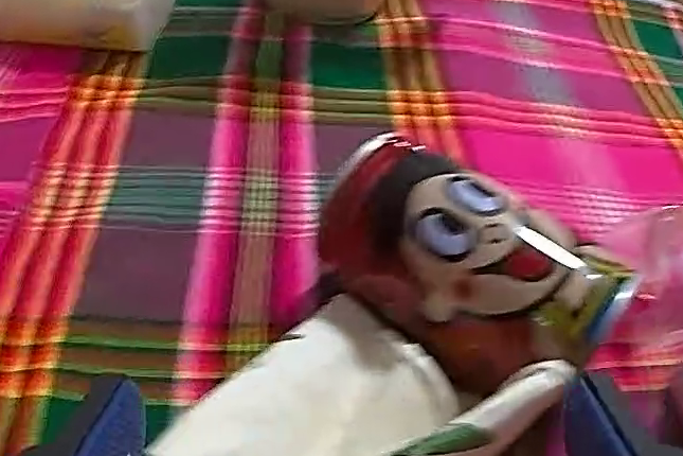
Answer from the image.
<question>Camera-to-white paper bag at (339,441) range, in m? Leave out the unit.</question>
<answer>0.143</answer>
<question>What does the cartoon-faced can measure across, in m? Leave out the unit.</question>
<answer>0.048</answer>
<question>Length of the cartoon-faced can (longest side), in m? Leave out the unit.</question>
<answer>0.082</answer>
